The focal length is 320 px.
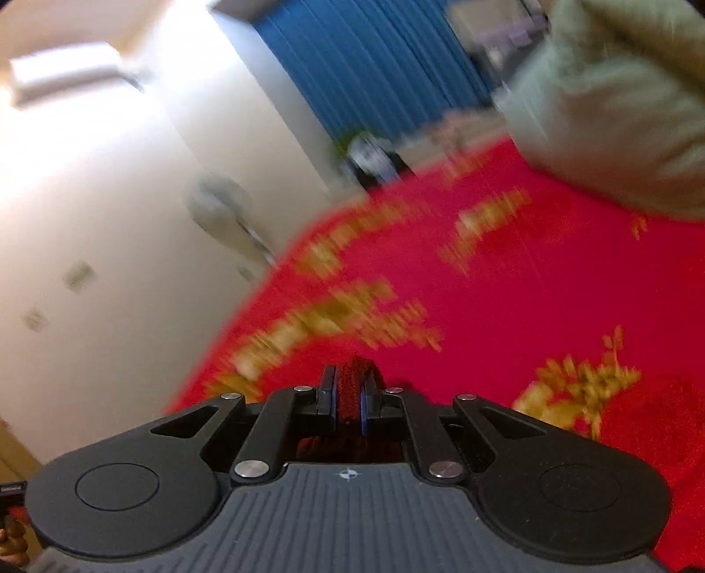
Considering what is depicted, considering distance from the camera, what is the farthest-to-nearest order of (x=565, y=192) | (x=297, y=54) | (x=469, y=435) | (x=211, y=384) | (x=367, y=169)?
(x=297, y=54) > (x=367, y=169) > (x=211, y=384) > (x=565, y=192) > (x=469, y=435)

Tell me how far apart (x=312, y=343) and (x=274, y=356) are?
0.376ft

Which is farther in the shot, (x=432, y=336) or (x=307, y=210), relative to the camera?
(x=307, y=210)

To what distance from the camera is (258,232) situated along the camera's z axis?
7.661ft

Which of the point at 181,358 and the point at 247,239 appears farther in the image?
the point at 247,239

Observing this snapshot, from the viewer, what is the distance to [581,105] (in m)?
0.392

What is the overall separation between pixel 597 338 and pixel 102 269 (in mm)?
1991

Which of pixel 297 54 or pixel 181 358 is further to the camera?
pixel 297 54

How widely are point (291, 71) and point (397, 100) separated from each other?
37.00 inches

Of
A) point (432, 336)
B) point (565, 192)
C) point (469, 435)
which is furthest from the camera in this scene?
point (565, 192)

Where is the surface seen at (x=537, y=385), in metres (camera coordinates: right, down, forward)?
(0.219, 0.104, 0.328)

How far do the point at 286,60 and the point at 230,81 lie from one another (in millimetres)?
719

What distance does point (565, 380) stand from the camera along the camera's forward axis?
30.9 cm

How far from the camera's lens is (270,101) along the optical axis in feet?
6.212

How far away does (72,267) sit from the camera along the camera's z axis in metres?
1.269

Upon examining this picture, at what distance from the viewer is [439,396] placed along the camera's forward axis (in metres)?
0.402

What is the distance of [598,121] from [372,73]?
229.8 cm

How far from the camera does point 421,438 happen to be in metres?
0.068

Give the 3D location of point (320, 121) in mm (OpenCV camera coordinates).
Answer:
(-230, -1453, 2501)

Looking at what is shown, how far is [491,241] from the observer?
650 millimetres

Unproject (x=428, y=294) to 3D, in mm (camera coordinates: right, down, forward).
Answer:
(153, -2, 620)

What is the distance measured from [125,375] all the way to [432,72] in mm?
2830

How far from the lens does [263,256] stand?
92.71 inches
